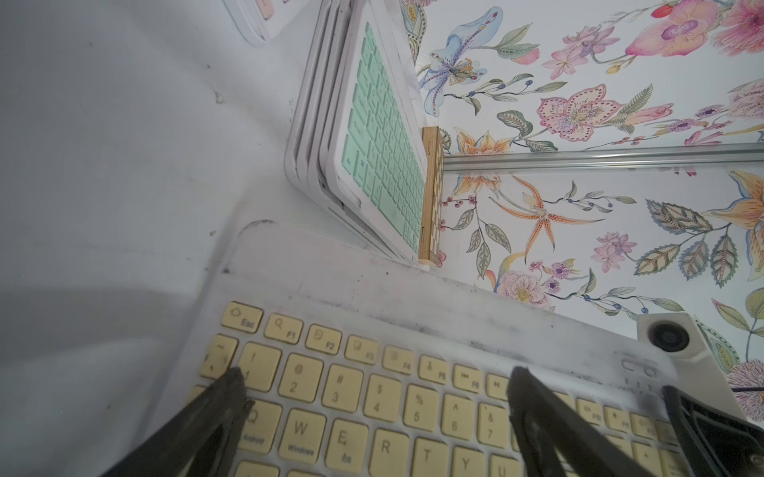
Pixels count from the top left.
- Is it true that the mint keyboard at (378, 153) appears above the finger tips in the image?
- Yes.
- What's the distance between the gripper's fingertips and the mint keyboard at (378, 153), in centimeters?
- Something like 15.3 cm.
